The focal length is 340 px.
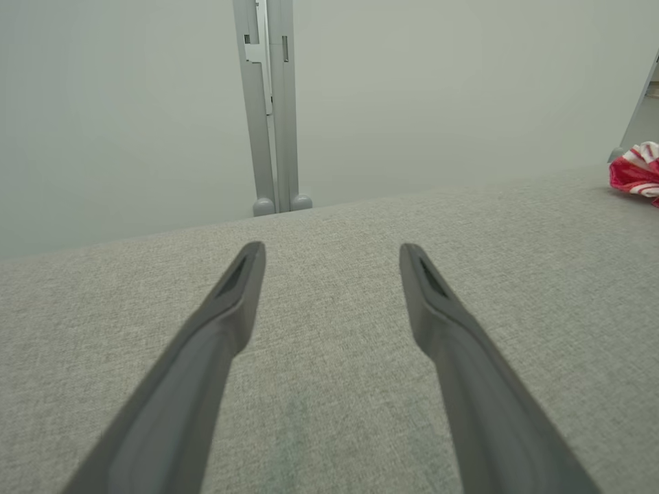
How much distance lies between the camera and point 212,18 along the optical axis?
450 mm

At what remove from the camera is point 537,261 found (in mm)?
227

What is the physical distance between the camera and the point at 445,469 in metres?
0.121

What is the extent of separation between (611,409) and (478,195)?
0.776ft

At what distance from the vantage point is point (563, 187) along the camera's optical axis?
0.356m

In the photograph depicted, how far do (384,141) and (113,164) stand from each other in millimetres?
460

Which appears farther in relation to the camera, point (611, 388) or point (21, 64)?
point (21, 64)

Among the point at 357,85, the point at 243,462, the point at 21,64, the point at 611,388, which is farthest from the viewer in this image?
the point at 357,85

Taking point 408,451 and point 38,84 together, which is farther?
point 38,84

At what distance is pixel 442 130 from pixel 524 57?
0.215 meters

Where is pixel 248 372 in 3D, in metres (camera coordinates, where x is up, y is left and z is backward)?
(-0.057, 0.037, -0.153)

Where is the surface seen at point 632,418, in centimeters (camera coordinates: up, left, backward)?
(-7.1, -12.5, -13.6)

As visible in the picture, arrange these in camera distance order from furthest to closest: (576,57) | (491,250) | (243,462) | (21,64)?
(576,57)
(21,64)
(491,250)
(243,462)

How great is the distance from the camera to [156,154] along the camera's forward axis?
0.515 metres

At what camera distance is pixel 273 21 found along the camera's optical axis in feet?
1.540

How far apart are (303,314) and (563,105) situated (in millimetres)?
866

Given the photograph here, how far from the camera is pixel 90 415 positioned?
135 mm

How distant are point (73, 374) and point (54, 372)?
0.011 metres

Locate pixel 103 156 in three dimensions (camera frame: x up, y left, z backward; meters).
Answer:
(0.137, 0.341, -0.488)

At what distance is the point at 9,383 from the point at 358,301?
17.3 cm

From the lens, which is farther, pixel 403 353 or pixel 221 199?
pixel 221 199

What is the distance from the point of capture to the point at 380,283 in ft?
0.681

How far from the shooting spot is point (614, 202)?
1.046ft
